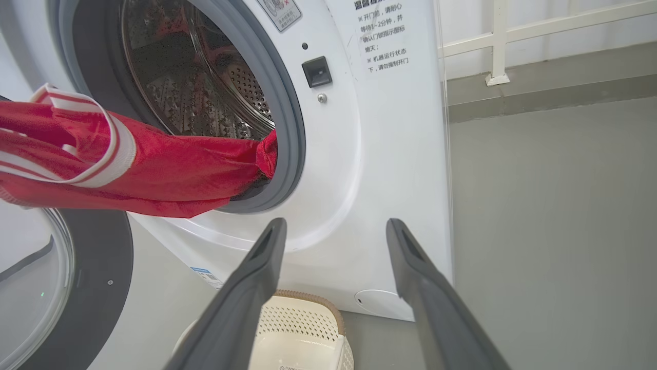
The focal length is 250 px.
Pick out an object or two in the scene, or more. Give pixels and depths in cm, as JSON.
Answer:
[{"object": "white railing", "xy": [496, 45], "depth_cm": 78.0}]

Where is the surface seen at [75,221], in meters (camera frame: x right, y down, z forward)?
(-0.339, 0.048, 0.324)

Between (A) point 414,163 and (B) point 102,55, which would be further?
(B) point 102,55

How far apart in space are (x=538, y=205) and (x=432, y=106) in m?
0.535

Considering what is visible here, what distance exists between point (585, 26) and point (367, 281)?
995mm

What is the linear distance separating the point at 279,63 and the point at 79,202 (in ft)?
0.677

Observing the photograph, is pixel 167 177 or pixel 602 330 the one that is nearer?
pixel 167 177

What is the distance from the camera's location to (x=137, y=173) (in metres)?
0.226

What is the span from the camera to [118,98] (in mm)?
346

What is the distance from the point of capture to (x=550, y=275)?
42.5cm

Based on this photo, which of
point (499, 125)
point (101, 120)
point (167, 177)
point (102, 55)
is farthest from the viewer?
point (499, 125)

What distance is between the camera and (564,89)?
73.0cm

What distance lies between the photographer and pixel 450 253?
0.277 meters

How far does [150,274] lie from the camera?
2.691ft

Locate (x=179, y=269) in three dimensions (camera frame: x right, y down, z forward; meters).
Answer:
(-0.471, 0.265, 0.786)

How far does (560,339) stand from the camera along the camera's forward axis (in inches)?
13.91

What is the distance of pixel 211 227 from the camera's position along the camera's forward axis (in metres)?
0.440

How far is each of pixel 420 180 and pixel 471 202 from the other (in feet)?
1.526
